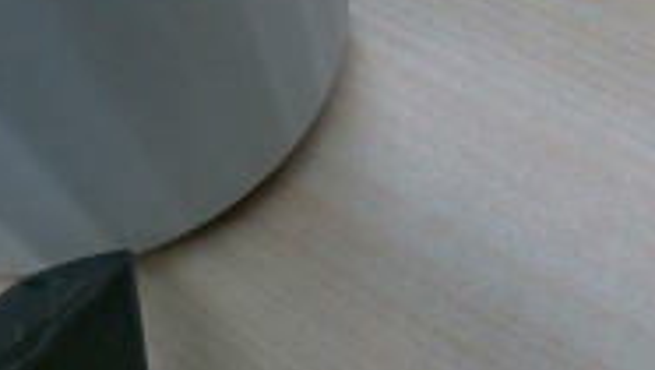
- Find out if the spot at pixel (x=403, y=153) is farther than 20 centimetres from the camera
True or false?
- False
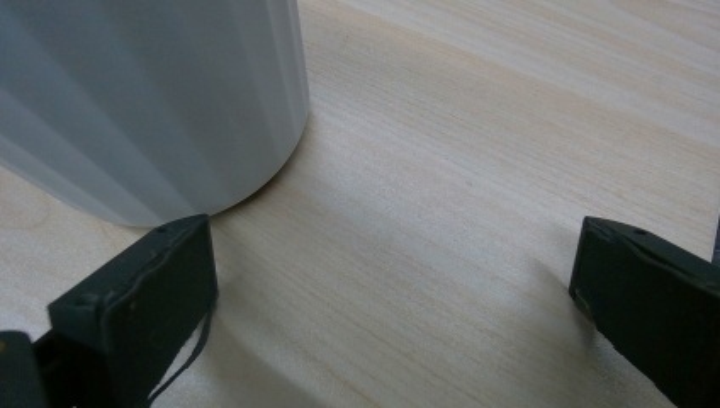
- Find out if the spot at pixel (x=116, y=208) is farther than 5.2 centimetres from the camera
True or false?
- True
